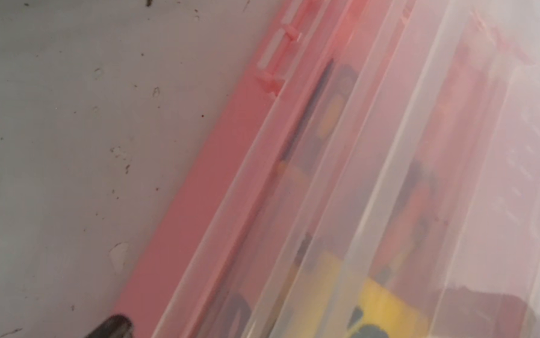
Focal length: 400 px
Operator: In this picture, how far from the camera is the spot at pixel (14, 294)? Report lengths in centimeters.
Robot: 16.3
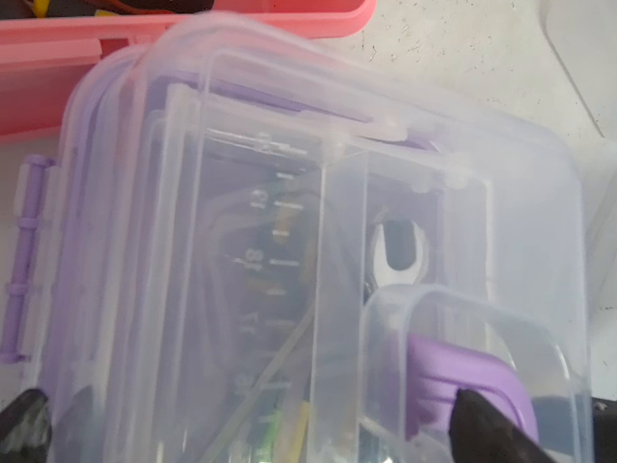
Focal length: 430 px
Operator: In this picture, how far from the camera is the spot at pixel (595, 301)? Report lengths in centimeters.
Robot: 41.7
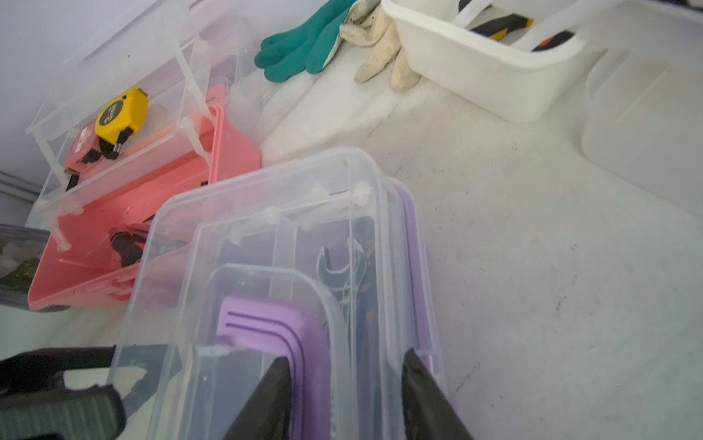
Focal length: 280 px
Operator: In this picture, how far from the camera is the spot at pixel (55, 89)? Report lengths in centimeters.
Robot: 40.9
